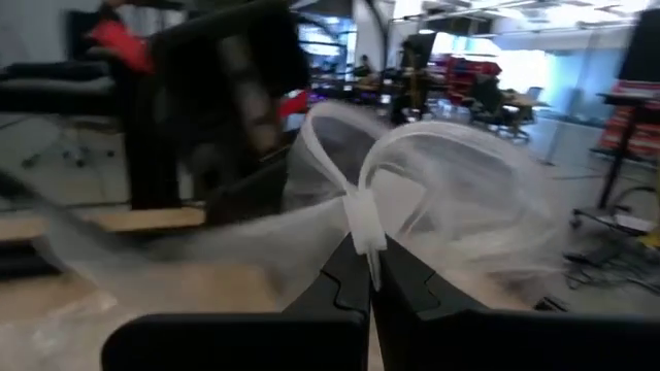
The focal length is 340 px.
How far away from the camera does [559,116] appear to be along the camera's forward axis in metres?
4.390

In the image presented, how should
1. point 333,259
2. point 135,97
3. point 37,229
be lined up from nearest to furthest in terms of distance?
point 333,259, point 37,229, point 135,97

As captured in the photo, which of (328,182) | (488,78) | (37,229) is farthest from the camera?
(488,78)

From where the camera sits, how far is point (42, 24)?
3703 millimetres

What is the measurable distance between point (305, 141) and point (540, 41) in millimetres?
5444

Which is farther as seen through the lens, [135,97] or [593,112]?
[593,112]

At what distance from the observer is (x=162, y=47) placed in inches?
5.00

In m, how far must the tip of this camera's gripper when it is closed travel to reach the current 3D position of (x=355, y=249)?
0.022

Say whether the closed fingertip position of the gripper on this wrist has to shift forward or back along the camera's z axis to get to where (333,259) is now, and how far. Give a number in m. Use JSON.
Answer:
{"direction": "back", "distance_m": 0.028}

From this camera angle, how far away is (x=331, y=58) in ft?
16.120

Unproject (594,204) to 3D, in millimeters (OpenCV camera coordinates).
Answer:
(2173, 146, 2757)

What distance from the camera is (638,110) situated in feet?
7.047

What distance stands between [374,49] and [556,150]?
9.179ft

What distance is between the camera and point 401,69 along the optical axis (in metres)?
4.000

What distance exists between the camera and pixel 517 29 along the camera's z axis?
458.6 cm

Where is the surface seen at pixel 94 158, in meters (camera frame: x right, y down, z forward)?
(-2.240, -0.271, 3.118)

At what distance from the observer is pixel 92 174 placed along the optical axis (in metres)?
2.747

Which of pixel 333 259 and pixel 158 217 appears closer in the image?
pixel 333 259

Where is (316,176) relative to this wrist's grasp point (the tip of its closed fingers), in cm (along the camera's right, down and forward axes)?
(-1.7, -2.3, 2.9)

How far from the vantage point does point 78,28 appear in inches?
144.84

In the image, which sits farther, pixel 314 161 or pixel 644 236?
pixel 644 236

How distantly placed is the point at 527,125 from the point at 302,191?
5.347m

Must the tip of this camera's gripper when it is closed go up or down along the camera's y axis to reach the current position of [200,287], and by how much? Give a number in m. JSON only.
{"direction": "down", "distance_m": 0.105}

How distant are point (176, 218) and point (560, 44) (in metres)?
5.225

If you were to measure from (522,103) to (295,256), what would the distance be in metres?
5.366

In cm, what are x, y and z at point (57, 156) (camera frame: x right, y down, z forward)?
(-251.4, -28.2, 302.3)

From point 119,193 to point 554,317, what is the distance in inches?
114.29
